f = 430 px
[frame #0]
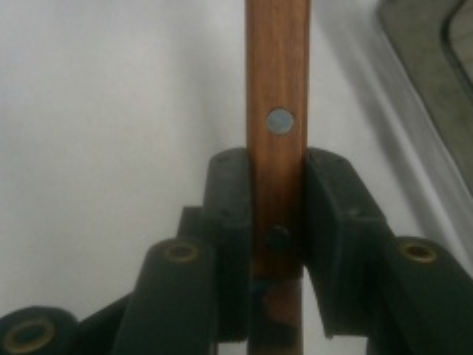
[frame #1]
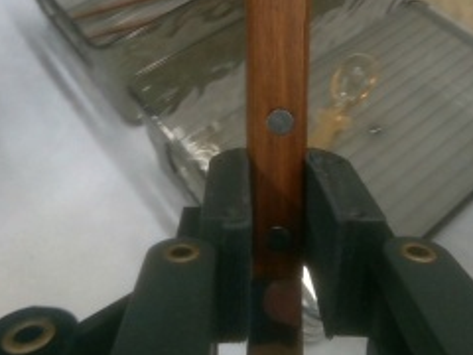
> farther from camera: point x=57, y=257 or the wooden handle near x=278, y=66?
Point x=57, y=257
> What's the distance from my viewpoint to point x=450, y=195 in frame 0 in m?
0.162 meters
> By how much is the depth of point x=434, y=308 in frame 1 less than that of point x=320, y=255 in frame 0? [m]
0.024 meters
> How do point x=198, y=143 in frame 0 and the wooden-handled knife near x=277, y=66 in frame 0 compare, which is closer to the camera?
The wooden-handled knife near x=277, y=66 in frame 0
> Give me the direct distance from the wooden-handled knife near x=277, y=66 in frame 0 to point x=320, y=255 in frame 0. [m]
0.037 meters
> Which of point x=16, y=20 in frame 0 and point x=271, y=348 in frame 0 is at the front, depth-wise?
Point x=271, y=348 in frame 0
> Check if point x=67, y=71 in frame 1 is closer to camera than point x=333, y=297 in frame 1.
Nope
